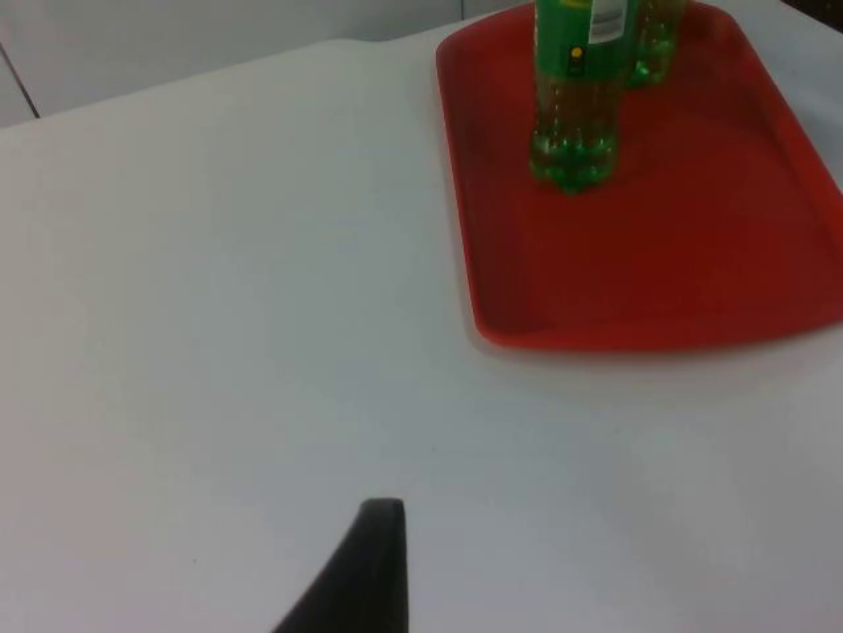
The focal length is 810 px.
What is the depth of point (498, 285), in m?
0.526
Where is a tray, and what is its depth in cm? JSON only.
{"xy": [709, 243], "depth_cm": 54.1}
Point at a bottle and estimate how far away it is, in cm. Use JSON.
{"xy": [584, 38], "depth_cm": 48.5}
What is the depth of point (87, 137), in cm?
66.6
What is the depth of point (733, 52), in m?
0.674
